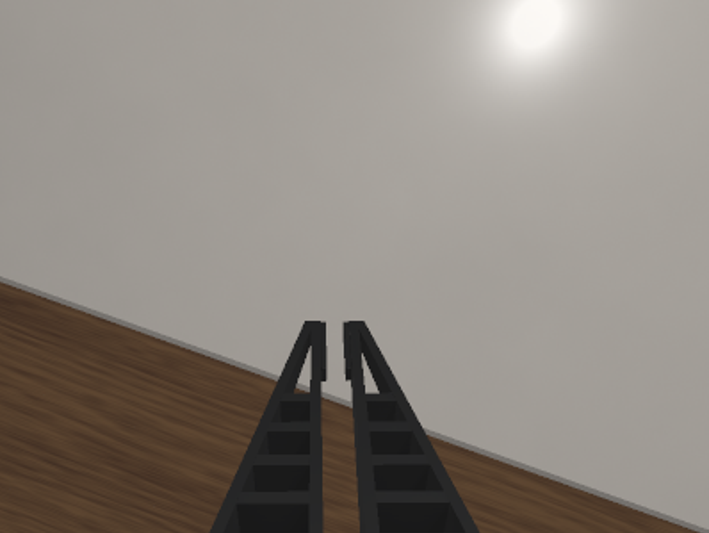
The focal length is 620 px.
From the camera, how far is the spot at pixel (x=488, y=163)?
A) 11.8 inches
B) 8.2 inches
B
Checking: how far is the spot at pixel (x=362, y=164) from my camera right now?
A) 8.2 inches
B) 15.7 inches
A
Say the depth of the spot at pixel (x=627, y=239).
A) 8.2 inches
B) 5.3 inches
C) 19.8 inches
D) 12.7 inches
A
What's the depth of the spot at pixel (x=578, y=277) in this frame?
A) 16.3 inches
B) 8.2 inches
B
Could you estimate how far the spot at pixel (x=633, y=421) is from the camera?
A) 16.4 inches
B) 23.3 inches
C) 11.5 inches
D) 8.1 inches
D
